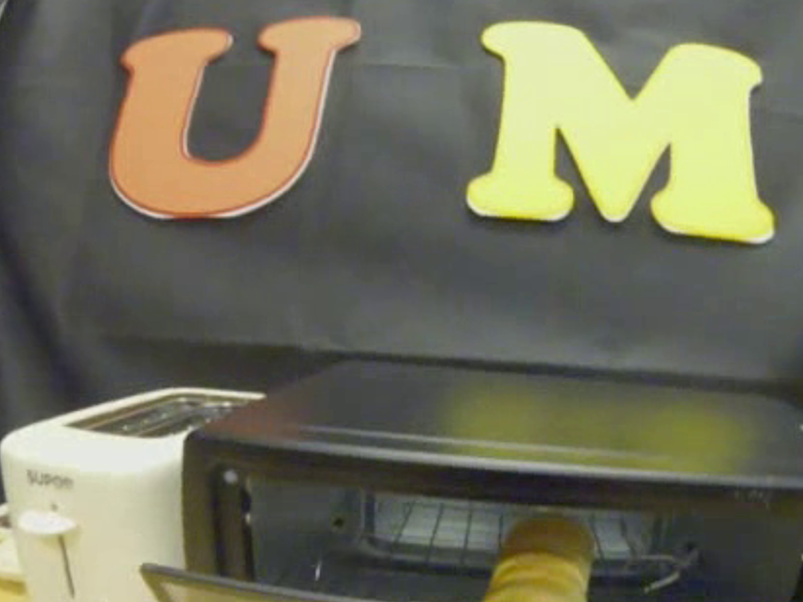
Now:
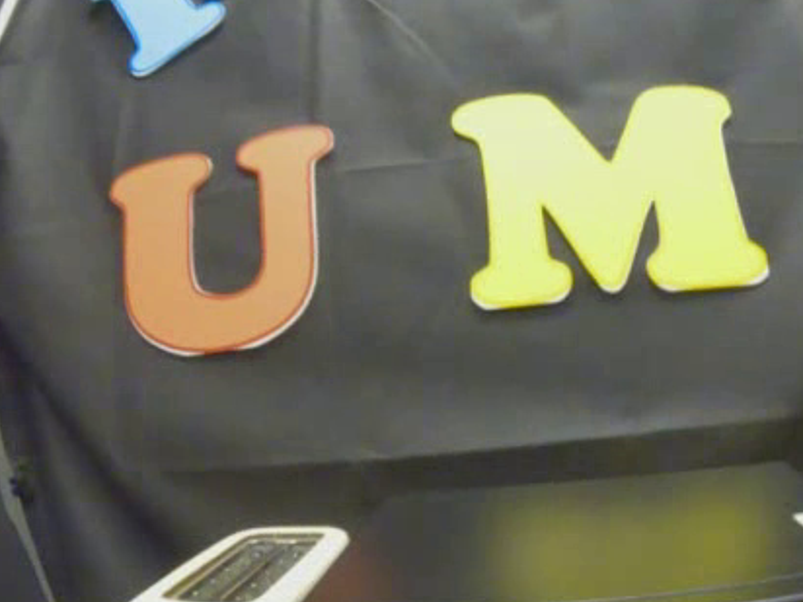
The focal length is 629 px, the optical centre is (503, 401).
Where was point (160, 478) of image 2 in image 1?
[99, 342]
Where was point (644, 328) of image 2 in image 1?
[637, 264]
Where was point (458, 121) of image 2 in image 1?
[489, 37]
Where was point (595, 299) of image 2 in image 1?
[593, 225]
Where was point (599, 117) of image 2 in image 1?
[630, 58]
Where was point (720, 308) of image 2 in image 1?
[717, 261]
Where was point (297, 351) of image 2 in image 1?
[272, 226]
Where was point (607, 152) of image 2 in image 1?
[632, 91]
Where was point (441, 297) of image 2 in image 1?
[435, 195]
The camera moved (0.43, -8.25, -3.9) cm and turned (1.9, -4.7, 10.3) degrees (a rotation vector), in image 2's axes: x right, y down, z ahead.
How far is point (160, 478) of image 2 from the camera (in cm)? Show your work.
In image 1: (99, 342)
Lens distortion: too large to triangulate
Depth ≈ 68.6 cm
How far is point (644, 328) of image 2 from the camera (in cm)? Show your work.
In image 1: (637, 264)
Lens distortion: too large to triangulate
Depth ≈ 66.8 cm
